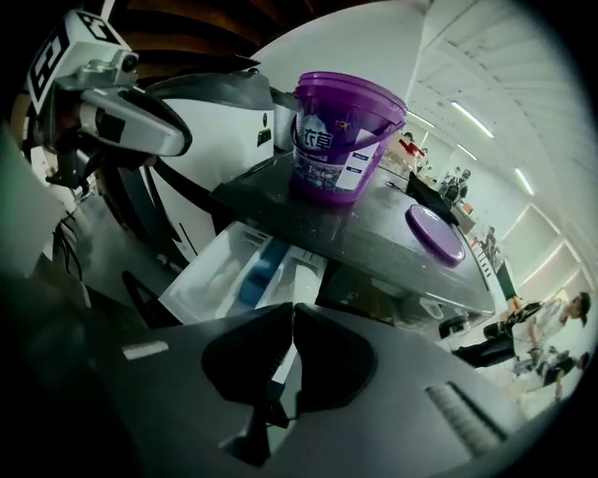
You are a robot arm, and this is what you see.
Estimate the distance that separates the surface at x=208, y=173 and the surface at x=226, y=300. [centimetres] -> Somewhere around 37.2 cm.
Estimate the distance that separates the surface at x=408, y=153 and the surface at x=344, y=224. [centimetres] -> Somewhere around 78.2 cm.
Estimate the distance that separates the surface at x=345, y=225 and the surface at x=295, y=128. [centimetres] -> Somewhere around 16.4 cm.
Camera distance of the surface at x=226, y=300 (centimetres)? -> Close to 14.9 cm.
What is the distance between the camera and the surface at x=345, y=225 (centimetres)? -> Depth: 18.7 cm.
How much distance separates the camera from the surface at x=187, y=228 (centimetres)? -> Roughly 46.9 cm from the viewpoint.
